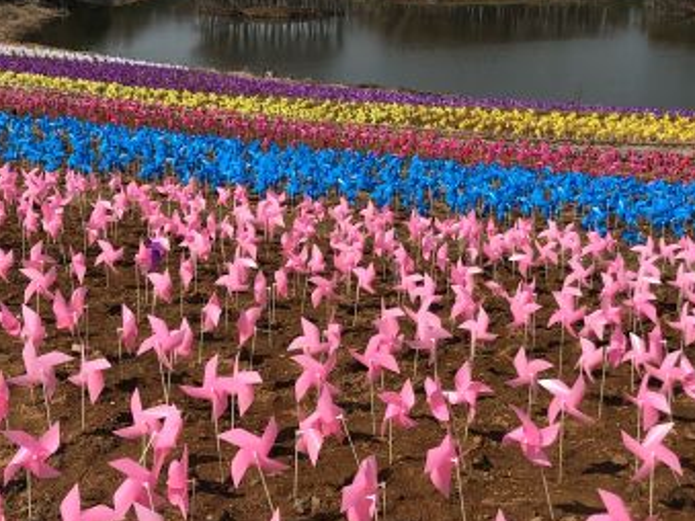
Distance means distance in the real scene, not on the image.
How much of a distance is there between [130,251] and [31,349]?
3.93 meters

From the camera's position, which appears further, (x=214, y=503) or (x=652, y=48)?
(x=652, y=48)

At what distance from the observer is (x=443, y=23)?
68.9 m

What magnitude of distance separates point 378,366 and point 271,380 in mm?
836

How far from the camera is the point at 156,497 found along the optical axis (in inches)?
191

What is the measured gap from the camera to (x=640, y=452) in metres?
4.35

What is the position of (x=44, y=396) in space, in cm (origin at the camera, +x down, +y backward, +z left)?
(83, -634, 184)

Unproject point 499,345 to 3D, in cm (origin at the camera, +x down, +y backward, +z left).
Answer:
(61, -729, -110)

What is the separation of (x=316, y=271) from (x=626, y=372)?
8.87 ft

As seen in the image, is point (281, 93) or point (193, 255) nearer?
point (193, 255)

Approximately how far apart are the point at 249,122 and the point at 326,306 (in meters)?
13.2

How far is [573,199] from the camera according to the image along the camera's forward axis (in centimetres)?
1251

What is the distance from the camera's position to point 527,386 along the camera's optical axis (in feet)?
21.3

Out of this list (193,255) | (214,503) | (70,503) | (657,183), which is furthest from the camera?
(657,183)

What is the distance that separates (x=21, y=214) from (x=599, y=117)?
628 inches

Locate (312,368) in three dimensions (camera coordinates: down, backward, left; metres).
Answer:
(0.57, -5.45, 0.18)

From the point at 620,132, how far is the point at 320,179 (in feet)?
33.4

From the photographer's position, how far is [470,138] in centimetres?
2037

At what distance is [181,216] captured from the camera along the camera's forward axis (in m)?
10.1

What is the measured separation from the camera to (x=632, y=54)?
48.9 metres

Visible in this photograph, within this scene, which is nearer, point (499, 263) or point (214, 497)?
point (214, 497)

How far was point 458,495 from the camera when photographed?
16.8 feet

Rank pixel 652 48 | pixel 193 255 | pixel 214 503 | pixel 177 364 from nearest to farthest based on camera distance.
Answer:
pixel 214 503 → pixel 177 364 → pixel 193 255 → pixel 652 48
